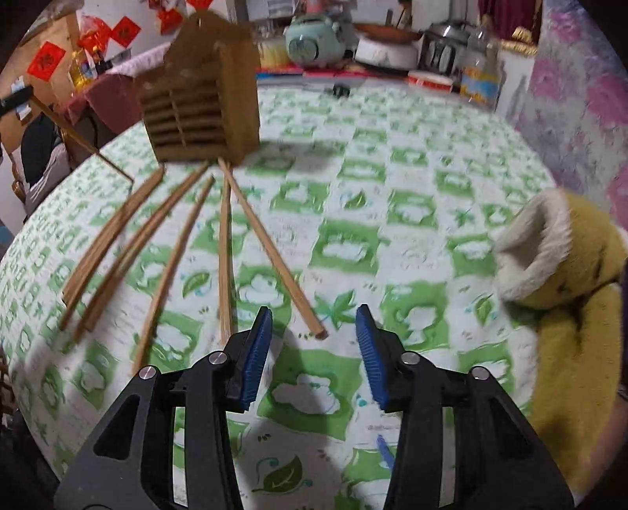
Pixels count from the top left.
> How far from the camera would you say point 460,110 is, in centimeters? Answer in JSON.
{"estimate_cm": 39.5}
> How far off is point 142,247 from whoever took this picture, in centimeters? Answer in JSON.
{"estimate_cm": 17.1}
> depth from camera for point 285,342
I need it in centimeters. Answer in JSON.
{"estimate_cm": 12.2}
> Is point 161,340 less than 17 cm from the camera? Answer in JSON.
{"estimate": true}
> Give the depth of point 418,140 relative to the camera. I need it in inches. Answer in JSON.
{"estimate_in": 10.6}
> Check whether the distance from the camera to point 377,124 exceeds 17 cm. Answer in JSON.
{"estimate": true}
